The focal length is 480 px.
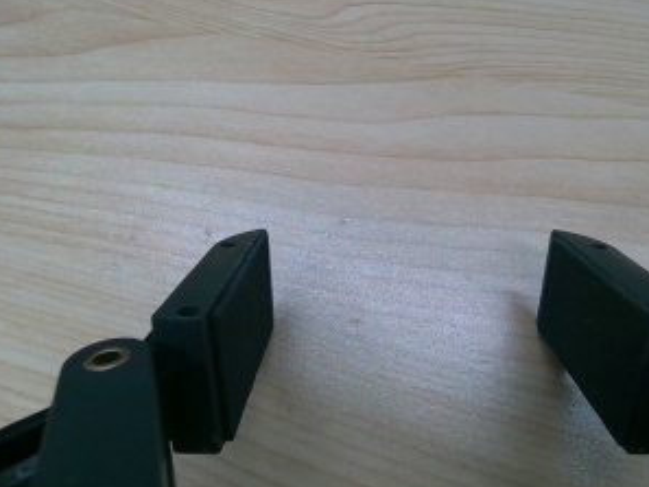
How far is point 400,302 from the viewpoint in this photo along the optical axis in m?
0.11

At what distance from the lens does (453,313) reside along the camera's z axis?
4.27 inches

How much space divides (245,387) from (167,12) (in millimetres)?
142

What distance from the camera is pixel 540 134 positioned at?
0.434 feet

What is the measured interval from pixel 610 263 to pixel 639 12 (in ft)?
0.43

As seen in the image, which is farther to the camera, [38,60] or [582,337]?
[38,60]

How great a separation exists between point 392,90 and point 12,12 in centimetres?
13.4

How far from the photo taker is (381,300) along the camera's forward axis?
11.2 centimetres

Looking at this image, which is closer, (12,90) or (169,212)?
(169,212)

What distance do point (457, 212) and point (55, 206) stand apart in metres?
0.11

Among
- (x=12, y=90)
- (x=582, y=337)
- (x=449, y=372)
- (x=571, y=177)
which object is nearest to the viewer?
(x=582, y=337)

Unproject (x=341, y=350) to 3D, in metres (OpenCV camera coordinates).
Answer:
(0.004, 0.024, 0.107)

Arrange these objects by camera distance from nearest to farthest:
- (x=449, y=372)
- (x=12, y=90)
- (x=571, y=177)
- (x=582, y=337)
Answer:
(x=582, y=337) → (x=449, y=372) → (x=571, y=177) → (x=12, y=90)

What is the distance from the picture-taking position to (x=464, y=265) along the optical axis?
0.11 m

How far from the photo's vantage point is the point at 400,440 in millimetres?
96

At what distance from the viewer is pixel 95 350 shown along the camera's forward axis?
0.07 m

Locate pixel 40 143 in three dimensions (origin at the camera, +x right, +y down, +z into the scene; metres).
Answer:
(-0.080, -0.029, 0.143)

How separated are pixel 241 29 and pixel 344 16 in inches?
1.37

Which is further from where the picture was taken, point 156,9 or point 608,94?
point 156,9

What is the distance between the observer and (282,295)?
0.11 m

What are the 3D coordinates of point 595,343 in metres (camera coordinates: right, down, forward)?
(0.044, 0.016, 0.073)

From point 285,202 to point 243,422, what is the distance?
5.5 cm

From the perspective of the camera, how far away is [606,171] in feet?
0.41
